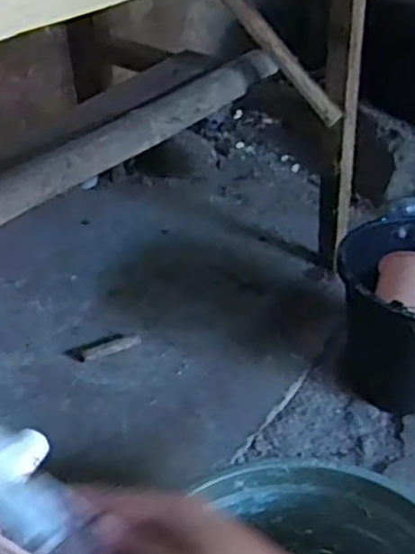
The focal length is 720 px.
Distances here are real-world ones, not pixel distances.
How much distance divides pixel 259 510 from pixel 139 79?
0.94 metres

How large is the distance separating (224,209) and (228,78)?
0.47 meters

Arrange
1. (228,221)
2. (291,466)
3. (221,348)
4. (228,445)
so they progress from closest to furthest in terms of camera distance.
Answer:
(291,466) < (228,445) < (221,348) < (228,221)

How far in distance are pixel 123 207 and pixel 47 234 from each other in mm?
205

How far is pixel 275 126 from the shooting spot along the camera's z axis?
211.9cm

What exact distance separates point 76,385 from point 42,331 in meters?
0.19

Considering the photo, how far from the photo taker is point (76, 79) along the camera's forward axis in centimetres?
175.9

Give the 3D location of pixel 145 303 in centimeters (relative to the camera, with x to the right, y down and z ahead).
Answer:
(-12.5, 5.5, 147.9)

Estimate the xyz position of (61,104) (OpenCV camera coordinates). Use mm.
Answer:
(-338, -396, 1756)

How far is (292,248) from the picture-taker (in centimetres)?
164.3

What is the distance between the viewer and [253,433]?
1.20m

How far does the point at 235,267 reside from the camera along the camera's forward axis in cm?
156.5

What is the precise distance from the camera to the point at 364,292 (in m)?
1.11

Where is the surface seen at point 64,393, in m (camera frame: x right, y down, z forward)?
(-0.254, 0.207, 1.278)

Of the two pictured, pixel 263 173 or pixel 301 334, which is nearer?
pixel 301 334

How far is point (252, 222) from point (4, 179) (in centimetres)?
77.5

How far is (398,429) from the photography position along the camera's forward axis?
1.23 m

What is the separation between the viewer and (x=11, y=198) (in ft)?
3.58

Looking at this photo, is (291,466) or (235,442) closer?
(291,466)

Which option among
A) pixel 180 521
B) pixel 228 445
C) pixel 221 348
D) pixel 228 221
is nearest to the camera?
pixel 180 521

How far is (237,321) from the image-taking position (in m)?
1.39

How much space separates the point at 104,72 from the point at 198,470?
1.01m

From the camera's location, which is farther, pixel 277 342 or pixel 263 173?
pixel 263 173
